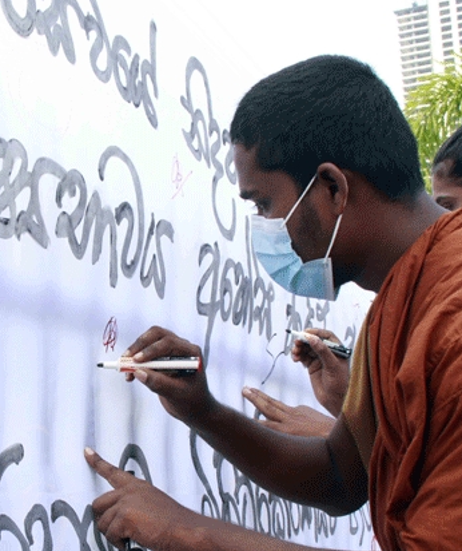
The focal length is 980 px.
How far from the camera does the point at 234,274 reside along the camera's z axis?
2103mm

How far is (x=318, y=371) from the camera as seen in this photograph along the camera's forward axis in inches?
89.1

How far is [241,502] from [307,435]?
8.5 inches

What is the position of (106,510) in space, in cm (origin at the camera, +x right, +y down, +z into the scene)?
(-18, 34, 143)

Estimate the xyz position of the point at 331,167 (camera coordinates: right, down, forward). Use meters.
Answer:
(0.14, -0.15, 1.40)

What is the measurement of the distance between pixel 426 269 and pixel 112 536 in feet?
1.92

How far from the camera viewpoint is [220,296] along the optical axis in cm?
203

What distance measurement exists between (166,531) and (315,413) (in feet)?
3.18

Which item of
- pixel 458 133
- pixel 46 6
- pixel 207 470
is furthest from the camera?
pixel 458 133

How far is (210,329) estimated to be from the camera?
196cm

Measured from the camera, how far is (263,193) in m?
1.45

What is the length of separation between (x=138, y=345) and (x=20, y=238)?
0.28 meters

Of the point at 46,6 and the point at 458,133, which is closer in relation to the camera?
the point at 46,6

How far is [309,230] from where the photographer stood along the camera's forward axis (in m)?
1.45

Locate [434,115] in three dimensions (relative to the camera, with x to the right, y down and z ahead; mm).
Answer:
(1823, -1428, 8785)

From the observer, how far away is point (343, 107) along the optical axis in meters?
1.43

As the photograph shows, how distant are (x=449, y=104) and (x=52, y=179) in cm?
768

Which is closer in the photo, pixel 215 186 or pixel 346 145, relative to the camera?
pixel 346 145

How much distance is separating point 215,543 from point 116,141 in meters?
0.72

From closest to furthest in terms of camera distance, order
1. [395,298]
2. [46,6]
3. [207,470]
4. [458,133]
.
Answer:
1. [395,298]
2. [46,6]
3. [207,470]
4. [458,133]

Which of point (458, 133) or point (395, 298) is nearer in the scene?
point (395, 298)

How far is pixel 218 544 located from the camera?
124 cm

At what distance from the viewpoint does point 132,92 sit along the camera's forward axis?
5.70 ft
